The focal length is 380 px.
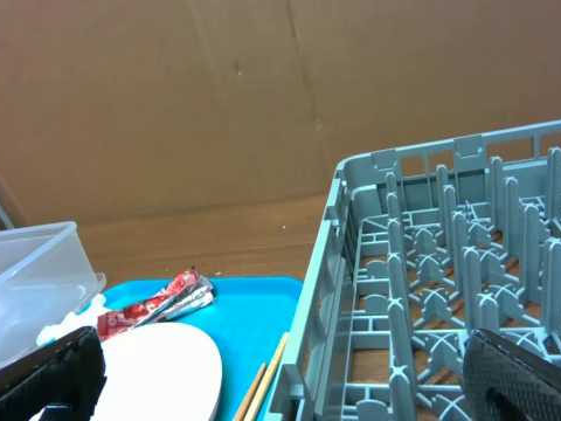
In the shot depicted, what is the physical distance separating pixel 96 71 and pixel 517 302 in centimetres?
69.4

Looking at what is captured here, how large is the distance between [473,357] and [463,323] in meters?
0.240

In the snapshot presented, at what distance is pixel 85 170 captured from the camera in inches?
30.34

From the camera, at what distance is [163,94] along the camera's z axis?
0.639 metres

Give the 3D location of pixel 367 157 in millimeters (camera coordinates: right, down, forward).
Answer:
(106, -65, 462)

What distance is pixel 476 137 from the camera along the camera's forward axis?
1.394ft

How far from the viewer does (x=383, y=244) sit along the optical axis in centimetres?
43.2

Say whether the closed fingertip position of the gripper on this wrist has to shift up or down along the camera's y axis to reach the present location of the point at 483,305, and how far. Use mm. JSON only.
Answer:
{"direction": "down", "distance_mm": 33}

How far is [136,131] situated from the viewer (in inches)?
27.20

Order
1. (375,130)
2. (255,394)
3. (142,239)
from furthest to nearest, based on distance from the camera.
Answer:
(142,239)
(375,130)
(255,394)

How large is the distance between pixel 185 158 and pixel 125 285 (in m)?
0.270

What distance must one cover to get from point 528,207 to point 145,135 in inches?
23.98

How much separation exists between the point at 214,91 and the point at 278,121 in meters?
0.115

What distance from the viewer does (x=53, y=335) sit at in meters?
0.412

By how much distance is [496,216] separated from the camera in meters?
0.412

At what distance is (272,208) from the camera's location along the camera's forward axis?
65.2cm

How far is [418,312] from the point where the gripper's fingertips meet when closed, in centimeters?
27.2

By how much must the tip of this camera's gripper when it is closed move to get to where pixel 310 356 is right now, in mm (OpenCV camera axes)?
(18, 54, 135)

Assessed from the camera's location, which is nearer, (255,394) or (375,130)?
(255,394)

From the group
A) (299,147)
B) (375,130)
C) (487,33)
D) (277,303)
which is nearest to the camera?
(277,303)

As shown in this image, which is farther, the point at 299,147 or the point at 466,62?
the point at 299,147

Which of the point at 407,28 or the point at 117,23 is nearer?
the point at 407,28

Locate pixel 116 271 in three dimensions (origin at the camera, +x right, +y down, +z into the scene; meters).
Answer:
(-0.256, 0.096, 0.591)

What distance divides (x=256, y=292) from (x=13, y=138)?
0.681m

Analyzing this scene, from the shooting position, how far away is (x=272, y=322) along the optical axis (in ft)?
1.263

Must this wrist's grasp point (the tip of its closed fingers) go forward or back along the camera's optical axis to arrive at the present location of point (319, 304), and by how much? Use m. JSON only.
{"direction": "forward", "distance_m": 0.171}

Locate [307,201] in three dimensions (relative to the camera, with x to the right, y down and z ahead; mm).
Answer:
(46, -15, 638)
